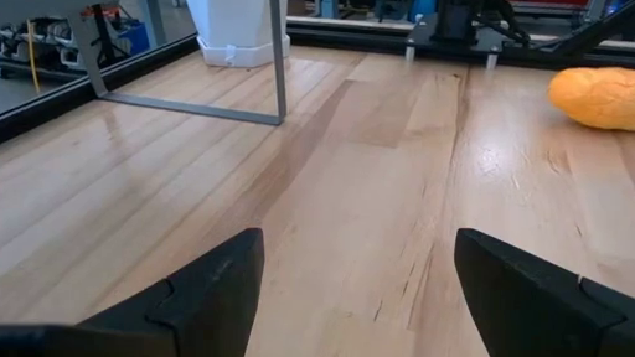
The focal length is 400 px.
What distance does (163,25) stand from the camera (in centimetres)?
268.7

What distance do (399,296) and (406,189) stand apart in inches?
4.01

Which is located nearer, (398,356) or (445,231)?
(398,356)

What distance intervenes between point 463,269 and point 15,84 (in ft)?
11.541

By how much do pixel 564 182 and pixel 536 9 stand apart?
3772 millimetres

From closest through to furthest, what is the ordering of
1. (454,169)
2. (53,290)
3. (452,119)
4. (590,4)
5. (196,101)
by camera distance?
(53,290) < (454,169) < (452,119) < (196,101) < (590,4)

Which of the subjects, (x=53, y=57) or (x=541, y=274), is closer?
(x=541, y=274)

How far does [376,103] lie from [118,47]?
9.884ft

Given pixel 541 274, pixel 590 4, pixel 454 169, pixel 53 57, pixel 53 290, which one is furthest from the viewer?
pixel 590 4

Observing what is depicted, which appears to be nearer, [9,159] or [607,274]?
[607,274]

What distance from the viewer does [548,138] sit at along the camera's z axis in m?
0.357

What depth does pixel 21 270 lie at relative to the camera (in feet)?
0.767

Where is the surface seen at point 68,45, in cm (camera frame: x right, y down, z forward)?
(-157.1, -84.3, 254.8)

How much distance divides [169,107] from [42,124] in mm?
120

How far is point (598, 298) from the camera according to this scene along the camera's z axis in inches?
2.56

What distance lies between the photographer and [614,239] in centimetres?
24.5

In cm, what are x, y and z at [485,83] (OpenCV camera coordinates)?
(19.9, -11.2, 47.0)

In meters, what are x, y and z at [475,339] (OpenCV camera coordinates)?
(0.076, 0.077, 0.191)

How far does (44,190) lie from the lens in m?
0.303

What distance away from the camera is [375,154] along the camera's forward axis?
339 mm

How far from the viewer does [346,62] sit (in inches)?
21.42

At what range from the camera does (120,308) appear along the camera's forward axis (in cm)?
6.6

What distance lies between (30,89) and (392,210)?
126.41 inches
